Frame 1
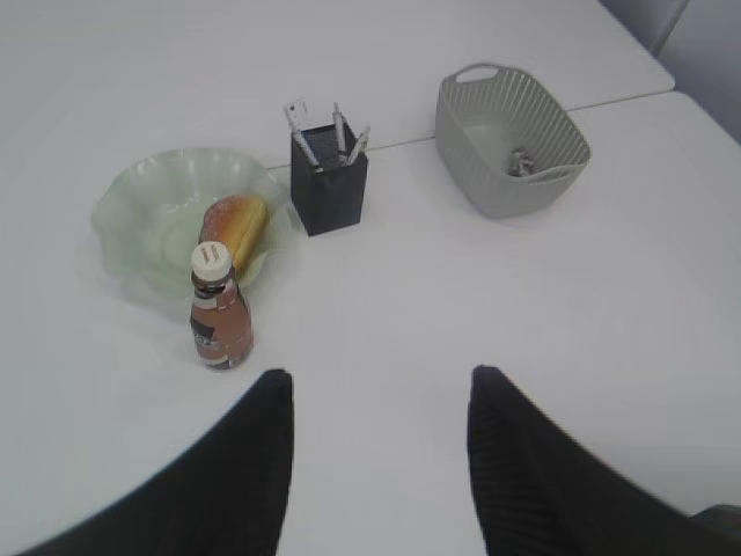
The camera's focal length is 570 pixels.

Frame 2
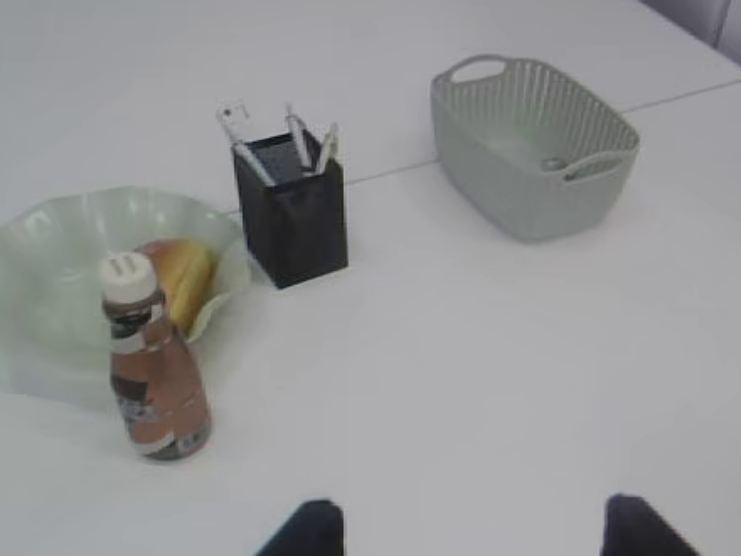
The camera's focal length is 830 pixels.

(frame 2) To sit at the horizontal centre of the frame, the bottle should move right.
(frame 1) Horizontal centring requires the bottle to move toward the right.
